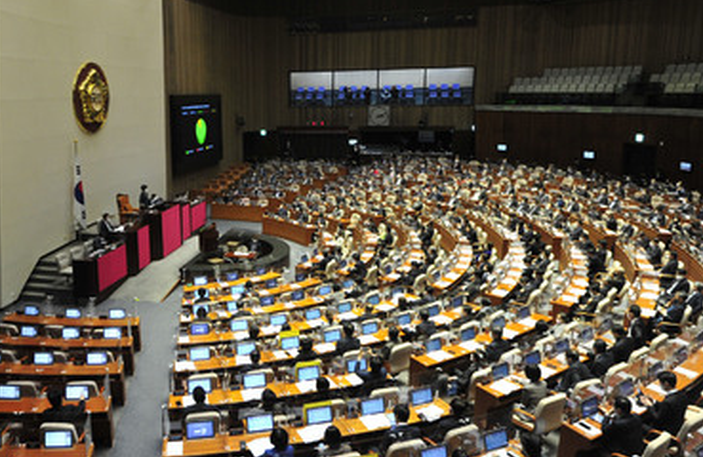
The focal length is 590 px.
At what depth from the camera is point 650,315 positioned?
11884mm

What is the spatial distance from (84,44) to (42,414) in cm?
1295

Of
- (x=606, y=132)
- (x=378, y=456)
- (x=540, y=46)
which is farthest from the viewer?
(x=540, y=46)

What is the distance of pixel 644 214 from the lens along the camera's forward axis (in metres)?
20.3

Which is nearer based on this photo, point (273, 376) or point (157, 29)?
point (273, 376)

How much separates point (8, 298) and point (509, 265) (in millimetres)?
12653

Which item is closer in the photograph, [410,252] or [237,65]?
[410,252]

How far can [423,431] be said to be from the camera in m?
8.07

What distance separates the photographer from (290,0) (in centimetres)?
3474

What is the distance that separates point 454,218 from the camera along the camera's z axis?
843 inches

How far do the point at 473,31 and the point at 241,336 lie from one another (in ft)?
95.5

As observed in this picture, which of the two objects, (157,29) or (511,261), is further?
(157,29)

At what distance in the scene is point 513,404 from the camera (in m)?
9.10

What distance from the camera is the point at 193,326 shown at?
36.6 ft

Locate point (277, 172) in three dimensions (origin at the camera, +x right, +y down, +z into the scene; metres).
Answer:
(-4.10, -3.05, 31.65)

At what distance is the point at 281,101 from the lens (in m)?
36.4

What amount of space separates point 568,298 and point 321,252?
736cm

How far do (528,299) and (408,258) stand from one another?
4.21 m

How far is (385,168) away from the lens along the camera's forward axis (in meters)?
32.2

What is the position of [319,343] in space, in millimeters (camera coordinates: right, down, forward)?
(-631, 2057, 10823)

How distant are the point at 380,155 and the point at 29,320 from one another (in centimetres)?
2664

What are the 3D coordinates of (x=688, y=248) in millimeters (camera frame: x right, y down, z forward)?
(8223, 435, 16250)

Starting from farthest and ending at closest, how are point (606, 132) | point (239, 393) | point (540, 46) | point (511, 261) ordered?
point (540, 46), point (606, 132), point (511, 261), point (239, 393)
